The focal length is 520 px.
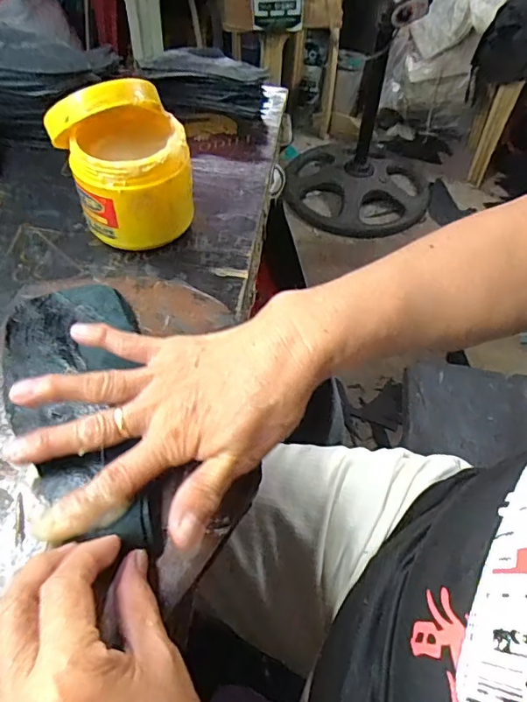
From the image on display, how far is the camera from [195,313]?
38.3 centimetres

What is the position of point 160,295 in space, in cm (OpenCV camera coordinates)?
(-7.8, -4.2, 39.1)

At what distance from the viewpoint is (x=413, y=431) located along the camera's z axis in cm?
61.2

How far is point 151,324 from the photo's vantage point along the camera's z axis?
0.379 meters

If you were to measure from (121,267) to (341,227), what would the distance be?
1.245 meters

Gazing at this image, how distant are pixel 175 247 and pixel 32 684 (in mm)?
343

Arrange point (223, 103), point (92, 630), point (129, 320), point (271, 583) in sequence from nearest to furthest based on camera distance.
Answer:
point (92, 630) < point (129, 320) < point (271, 583) < point (223, 103)

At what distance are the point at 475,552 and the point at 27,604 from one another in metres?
0.200

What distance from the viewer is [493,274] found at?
0.297 meters

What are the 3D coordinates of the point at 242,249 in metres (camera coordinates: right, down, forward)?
(-0.018, -0.090, 0.455)

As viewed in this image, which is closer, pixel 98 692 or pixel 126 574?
pixel 98 692

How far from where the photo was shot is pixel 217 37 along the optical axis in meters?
1.840

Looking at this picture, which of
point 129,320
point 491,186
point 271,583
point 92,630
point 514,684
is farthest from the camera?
point 491,186

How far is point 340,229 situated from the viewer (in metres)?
1.586

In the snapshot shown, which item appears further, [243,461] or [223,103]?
[223,103]

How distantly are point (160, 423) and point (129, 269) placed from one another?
19.7 cm

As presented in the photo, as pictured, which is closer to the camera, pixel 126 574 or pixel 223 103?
pixel 126 574

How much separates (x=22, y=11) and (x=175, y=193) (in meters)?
1.737

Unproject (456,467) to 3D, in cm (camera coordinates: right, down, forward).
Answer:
(16.7, 10.1, 44.5)

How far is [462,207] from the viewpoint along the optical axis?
65.46 inches

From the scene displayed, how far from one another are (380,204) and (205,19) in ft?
2.825

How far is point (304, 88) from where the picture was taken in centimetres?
201.4

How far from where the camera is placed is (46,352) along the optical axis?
1.135ft
